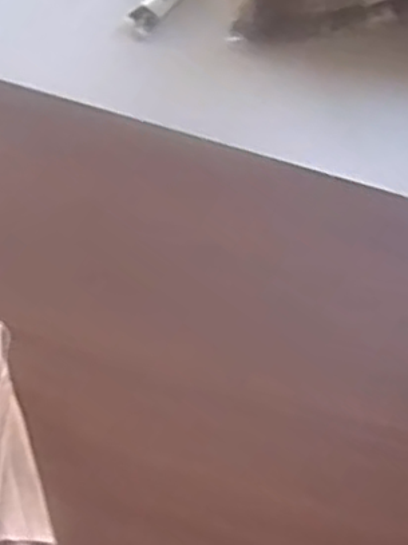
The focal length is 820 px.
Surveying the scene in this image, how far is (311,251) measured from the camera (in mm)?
727

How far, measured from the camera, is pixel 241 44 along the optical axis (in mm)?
770

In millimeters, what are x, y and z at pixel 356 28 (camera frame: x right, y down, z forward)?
(147, -234, 773)

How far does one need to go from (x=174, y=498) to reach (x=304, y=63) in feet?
1.37

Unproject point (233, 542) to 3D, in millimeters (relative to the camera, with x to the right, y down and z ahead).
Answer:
(25, 232, 735)

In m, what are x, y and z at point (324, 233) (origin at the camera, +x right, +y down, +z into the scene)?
(0.106, -0.035, 0.724)

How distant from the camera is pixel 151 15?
0.77m

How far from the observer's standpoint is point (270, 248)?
0.73m

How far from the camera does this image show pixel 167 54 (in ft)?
2.51

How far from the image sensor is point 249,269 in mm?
729

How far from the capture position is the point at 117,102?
2.514ft

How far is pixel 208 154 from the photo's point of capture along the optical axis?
2.333 ft

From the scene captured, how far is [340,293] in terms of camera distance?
72.8 cm
